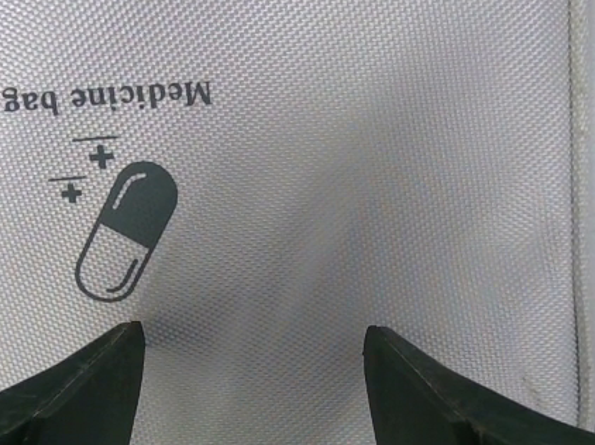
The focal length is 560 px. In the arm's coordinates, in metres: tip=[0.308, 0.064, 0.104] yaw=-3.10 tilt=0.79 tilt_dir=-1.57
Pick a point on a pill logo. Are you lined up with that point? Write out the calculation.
Pill logo: at (134, 216)
Spot straight below the gripper: (251, 332)
Error right in the picture ≈ -0.032 m
Error up in the picture ≈ 0.032 m
Picture right, in the arm's axes = (cos(yaw), sin(yaw)) = (cos(-3.10), sin(-3.10)) = (-0.999, -0.042)
Picture up, in the arm's axes = (-sin(yaw), cos(yaw)) = (0.042, -0.999)
Move = error right * picture right + error up * picture up = -0.032 * (-0.999, -0.042) + 0.032 * (0.042, -0.999) = (0.033, -0.031) m
New position = tip + move = (0.308, 0.064) + (0.033, -0.031) = (0.341, 0.033) m
Length of the move = sqrt(0.033^2 + (-0.031)^2) = 0.045 m
Lined up (within 0.02 m)? 0.045 >= 0.02, so no
